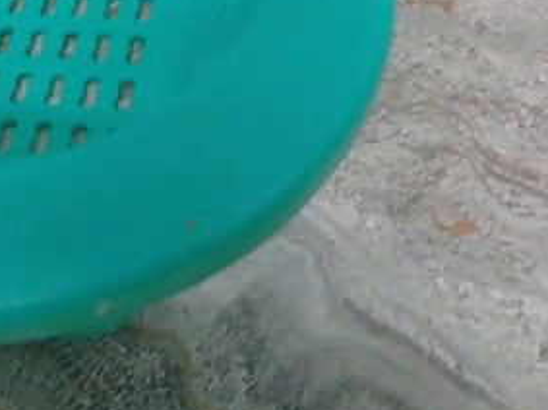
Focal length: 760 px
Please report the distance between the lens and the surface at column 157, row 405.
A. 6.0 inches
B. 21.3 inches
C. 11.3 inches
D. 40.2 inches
A
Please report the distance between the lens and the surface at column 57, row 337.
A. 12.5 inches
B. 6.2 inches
B
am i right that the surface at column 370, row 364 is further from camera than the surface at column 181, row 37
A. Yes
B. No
B
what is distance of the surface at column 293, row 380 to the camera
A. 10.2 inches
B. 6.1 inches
B
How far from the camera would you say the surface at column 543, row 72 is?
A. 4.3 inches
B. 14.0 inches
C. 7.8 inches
C
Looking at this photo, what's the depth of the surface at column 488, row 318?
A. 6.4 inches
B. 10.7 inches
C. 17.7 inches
A
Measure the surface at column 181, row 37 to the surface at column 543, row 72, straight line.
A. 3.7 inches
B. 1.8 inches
A
